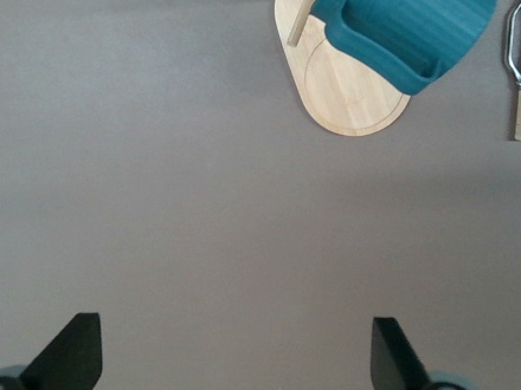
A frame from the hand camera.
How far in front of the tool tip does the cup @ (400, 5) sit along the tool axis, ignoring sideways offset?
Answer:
Still 4.3 inches.
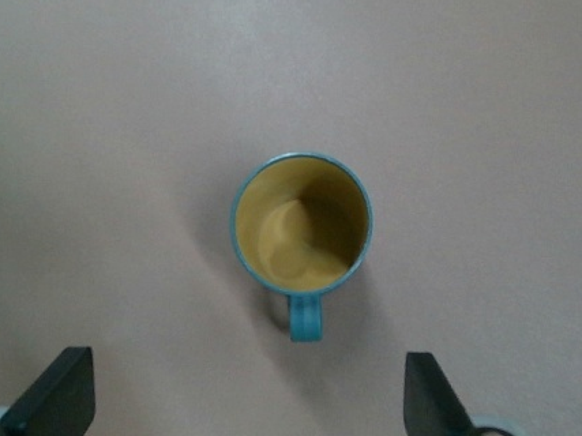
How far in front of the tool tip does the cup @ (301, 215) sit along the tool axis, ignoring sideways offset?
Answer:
Still 9.4 inches.
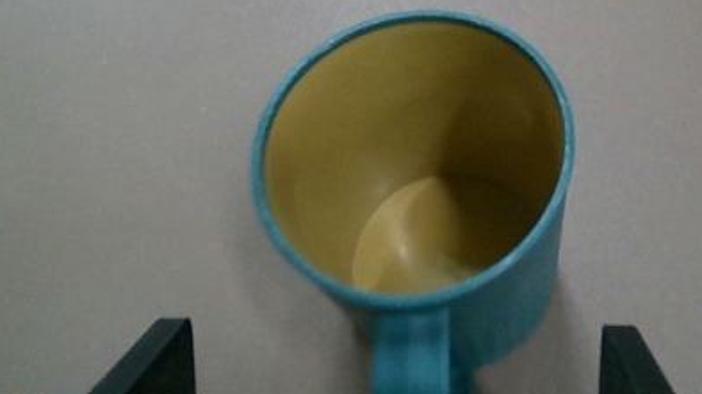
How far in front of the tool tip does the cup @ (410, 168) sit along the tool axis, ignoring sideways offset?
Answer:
Still 4.0 inches.
